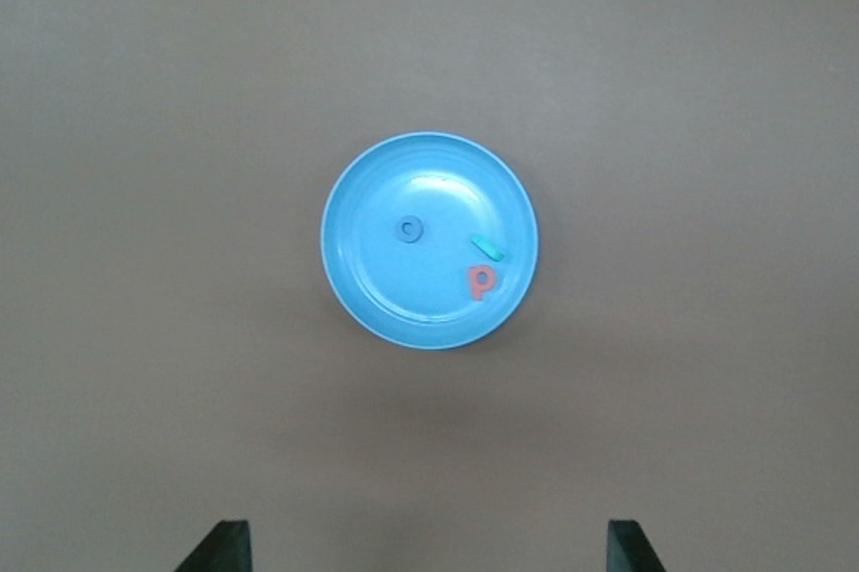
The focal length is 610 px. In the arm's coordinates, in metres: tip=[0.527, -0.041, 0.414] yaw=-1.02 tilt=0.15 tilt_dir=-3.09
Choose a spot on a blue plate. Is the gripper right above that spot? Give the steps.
Blue plate: at (427, 218)
Where the gripper would land: (490, 273)
Gap right in the image: about -0.057 m
Gap up in the image: about 0.052 m
Image right, in the arm's axes = (cos(yaw), sin(yaw)) = (cos(-1.02), sin(-1.02)) = (0.523, -0.852)
Image up, in the arm's axes = (-sin(yaw), cos(yaw)) = (0.852, 0.523)
Move = gap right * image right + gap up * image up = -0.057 * (0.523, -0.852) + 0.052 * (0.852, 0.523) = (0.014, 0.076) m
Goal = tip + move = (0.527, -0.041) + (0.014, 0.076) = (0.541, 0.035) m
Length of the move = sqrt(0.014^2 + 0.076^2) = 0.077 m
Lined up (within 0.02 m)? 0.077 >= 0.02, so no
